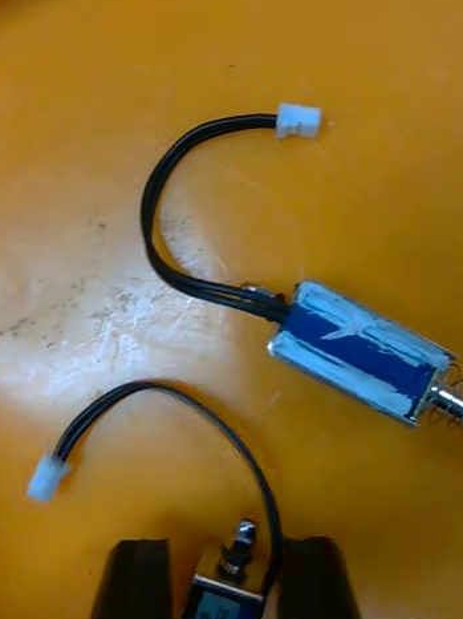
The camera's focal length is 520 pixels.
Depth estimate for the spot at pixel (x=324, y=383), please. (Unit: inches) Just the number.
3.8
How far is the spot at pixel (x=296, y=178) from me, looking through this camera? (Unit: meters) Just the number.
0.106
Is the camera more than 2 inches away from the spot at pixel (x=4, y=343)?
yep
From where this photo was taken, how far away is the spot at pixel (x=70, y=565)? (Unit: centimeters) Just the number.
11.4
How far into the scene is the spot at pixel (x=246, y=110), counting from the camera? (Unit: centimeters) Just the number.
10.7
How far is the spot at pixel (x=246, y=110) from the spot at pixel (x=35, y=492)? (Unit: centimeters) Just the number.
9.2
